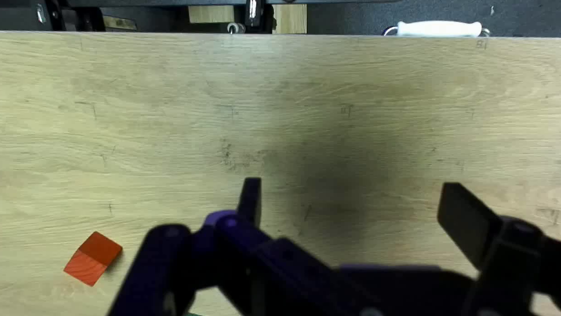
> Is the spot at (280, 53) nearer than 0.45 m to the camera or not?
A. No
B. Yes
B
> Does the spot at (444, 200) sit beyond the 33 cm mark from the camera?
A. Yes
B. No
B
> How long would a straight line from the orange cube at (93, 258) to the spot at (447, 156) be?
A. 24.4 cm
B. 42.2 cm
B
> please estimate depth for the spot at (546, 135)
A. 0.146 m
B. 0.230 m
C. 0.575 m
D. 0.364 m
D
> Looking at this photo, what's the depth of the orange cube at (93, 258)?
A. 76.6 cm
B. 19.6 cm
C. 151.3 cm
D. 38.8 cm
D
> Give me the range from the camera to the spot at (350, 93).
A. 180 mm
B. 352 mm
B
